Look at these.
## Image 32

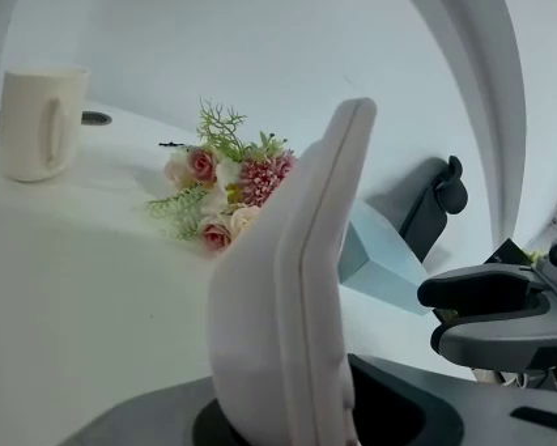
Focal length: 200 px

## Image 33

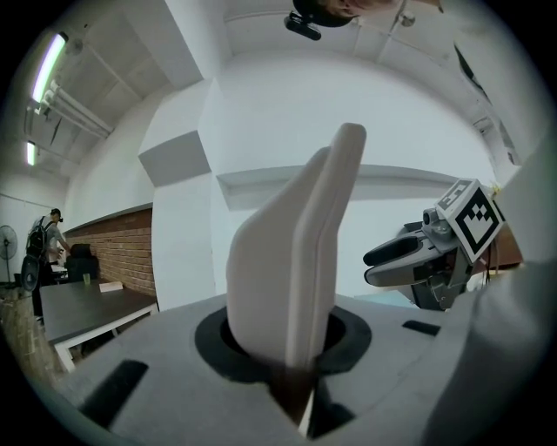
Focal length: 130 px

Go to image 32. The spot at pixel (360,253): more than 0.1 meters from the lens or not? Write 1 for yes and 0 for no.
1
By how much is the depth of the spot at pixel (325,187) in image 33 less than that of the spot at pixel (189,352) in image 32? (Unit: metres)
0.046 meters
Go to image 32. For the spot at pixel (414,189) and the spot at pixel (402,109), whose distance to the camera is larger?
the spot at pixel (414,189)
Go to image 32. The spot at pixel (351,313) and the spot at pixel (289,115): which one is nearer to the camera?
the spot at pixel (351,313)
